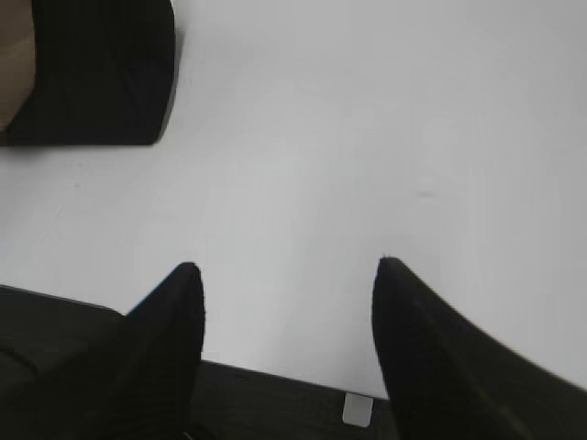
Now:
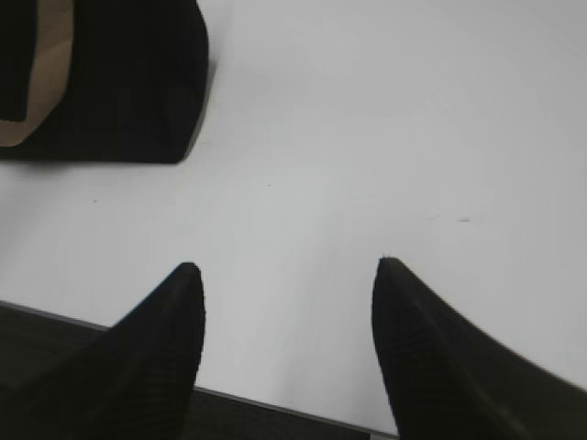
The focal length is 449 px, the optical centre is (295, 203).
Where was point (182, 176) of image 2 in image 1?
[158, 157]
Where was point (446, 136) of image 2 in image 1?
[409, 106]
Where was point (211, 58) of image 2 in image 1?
[177, 28]
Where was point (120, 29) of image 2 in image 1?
[84, 28]
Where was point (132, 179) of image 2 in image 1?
[110, 162]
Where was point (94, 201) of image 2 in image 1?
[76, 185]
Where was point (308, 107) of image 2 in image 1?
[277, 79]
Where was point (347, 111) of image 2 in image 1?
[315, 82]
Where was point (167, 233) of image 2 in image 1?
[148, 215]
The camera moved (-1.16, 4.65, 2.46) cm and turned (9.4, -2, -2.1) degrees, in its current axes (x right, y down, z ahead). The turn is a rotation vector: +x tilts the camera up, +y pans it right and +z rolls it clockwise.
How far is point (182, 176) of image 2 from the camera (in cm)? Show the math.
Same point in image 1: (158, 157)
Lens distortion: small
Corrected for the turn = (158, 157) rotated by (-9.4, 2, 2.1) degrees = (176, 226)
Parallax in y = 226 - 176 = 50 px
Pixels from centre = 226 - 203 = 23 px
Depth = (focal length · move down - pixels from centre · move ahead) / parallax = (449 · 4.65 - 23 · 2.46) / 50 = (2087.85 - 56.58) / 50 = 2031.27 / 50 = 40.6 cm
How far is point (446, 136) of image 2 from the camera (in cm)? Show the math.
Same point in image 1: (409, 106)
Lens distortion: small
Corrected for the turn = (409, 106) rotated by (-9.4, 2, 2.1) degrees = (425, 185)
Parallax in y = 185 - 136 = 49 px
Pixels from centre = 185 - 203 = -18 px
Depth = (focal length · move down - pixels from centre · move ahead) / parallax = (449 · 4.65 - (-18) · 2.46) / 49 = (2087.85 - (-44.28)) / 49 = 2132.13 / 49 = 43.5 cm
